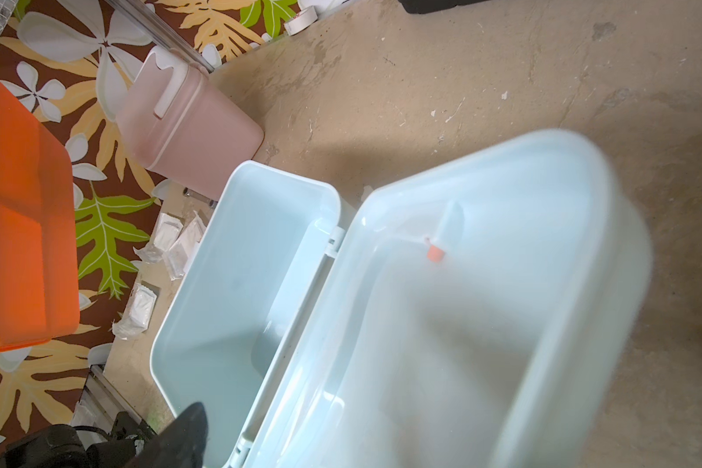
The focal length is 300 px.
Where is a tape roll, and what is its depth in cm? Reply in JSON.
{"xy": [307, 15], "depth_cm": 54.5}
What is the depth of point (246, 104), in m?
0.60
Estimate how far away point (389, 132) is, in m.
0.37
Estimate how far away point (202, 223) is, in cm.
55.3
